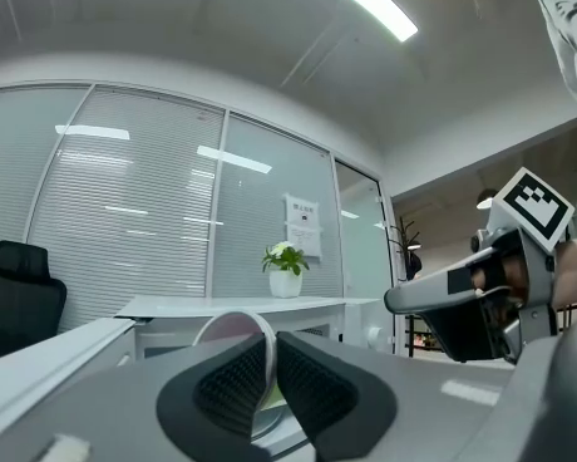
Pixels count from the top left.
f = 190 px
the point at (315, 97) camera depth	2.14 meters.
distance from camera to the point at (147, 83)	1.01 meters.
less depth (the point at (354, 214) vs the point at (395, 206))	The point at (354, 214).
